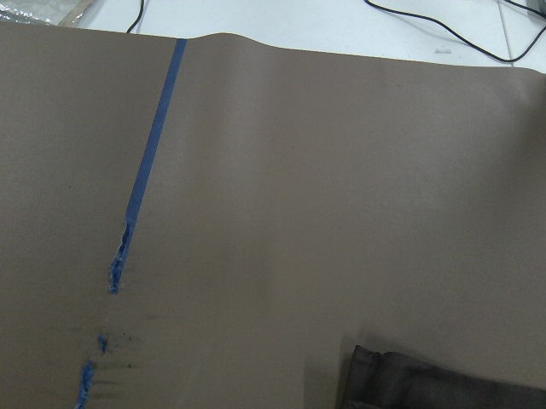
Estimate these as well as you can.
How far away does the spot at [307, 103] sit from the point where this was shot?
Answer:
36.7 centimetres
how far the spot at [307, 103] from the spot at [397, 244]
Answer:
15.3 centimetres
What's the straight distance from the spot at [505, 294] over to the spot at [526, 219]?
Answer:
7.0 centimetres
